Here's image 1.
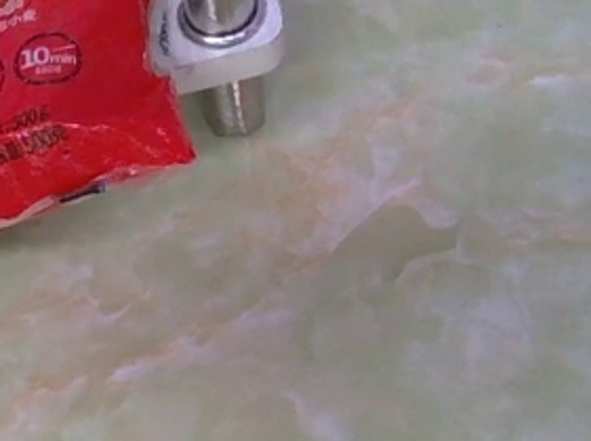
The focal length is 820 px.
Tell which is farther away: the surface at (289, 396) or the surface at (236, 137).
the surface at (236, 137)
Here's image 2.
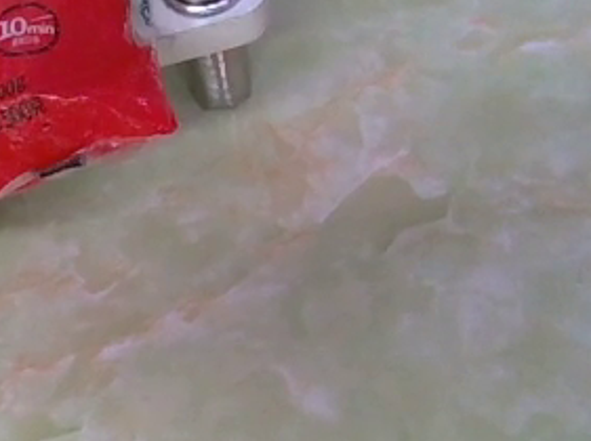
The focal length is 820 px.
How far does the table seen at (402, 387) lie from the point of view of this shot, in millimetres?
291 millimetres
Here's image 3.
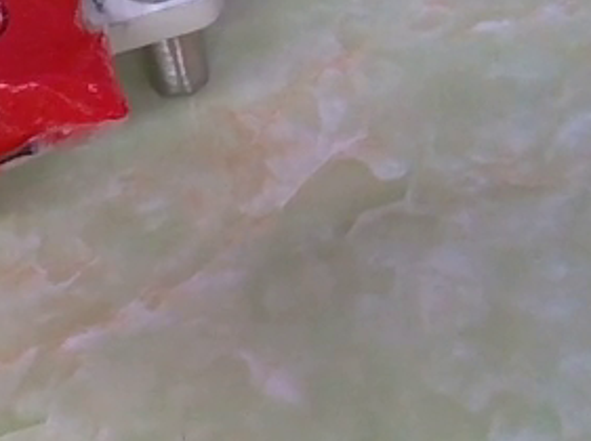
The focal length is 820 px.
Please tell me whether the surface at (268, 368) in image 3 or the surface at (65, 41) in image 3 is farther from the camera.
the surface at (268, 368) in image 3
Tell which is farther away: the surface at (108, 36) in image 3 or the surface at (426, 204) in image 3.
the surface at (426, 204) in image 3
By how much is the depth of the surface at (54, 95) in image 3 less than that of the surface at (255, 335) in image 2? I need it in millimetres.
81 millimetres
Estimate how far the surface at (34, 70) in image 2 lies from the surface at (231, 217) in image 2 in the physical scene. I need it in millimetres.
116 millimetres
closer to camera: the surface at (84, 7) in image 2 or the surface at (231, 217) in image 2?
the surface at (84, 7) in image 2
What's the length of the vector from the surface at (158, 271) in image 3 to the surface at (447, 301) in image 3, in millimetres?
104 millimetres
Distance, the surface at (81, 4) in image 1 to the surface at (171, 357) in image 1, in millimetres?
132 millimetres
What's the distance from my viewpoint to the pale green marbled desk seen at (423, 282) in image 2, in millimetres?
308 millimetres
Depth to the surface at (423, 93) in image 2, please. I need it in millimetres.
343 millimetres
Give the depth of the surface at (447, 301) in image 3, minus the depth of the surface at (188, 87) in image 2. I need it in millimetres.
-46 millimetres
